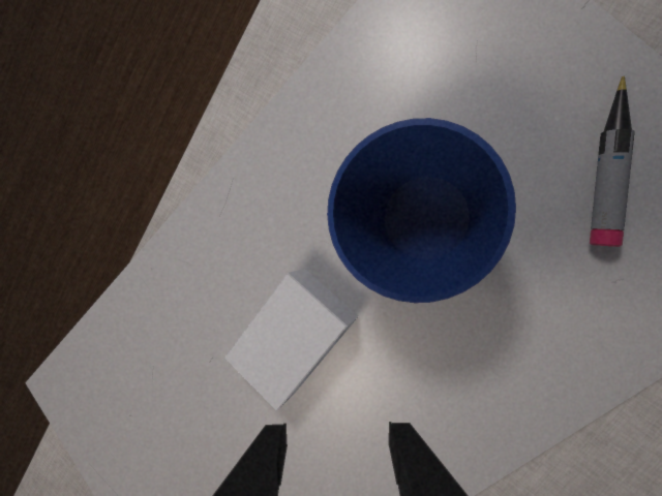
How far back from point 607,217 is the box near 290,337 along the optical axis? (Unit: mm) 40 millimetres
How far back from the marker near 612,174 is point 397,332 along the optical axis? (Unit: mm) 52 millimetres
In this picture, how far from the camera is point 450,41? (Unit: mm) 232 millimetres
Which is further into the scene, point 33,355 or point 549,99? point 33,355
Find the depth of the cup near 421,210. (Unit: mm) 237 millimetres
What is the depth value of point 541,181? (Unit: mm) 219 millimetres
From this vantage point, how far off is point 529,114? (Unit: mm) 220 millimetres
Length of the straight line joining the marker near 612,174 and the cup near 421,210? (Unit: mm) 100 millimetres
